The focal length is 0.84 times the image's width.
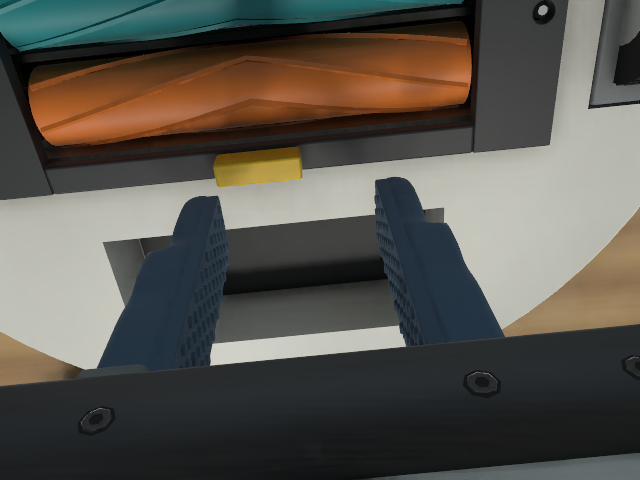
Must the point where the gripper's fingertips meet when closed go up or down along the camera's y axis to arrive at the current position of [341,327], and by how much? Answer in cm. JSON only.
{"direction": "down", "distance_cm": 4.4}

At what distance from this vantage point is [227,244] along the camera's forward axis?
0.530 feet

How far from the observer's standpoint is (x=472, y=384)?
0.230 ft

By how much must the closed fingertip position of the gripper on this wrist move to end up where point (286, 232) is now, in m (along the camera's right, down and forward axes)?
(-0.009, 0.004, 0.079)

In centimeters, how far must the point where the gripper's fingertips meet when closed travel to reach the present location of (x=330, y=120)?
4.6

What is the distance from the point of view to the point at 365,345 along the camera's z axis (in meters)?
0.233

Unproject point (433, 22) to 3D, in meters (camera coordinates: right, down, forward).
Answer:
(0.037, -0.072, 0.179)

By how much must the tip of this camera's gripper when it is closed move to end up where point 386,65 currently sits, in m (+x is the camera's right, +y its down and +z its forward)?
(0.027, -0.048, 0.006)

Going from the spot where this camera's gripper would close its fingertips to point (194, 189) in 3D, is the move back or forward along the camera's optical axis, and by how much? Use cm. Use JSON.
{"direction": "forward", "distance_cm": 3.0}

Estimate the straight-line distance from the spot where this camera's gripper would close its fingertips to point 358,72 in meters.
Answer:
0.049

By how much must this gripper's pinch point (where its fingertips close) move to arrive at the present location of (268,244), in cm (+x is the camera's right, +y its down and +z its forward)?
(-1.7, 0.9, 8.1)

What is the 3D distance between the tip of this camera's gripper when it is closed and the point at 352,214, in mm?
41

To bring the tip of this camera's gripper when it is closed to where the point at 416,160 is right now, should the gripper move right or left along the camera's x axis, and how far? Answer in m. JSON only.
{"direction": "right", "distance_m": 0.040}

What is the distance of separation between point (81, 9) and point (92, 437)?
0.443 feet

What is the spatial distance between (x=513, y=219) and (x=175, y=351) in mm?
146

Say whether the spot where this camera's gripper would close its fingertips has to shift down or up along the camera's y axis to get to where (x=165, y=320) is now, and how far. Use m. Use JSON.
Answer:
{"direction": "down", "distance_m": 0.023}

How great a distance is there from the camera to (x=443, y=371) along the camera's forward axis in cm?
7.3

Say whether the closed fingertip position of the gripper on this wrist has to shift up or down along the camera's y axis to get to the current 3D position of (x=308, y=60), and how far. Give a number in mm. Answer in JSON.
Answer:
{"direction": "up", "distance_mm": 49}

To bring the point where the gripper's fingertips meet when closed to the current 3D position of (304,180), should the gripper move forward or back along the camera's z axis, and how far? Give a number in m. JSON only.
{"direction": "forward", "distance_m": 0.029}

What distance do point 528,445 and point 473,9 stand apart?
0.495 feet
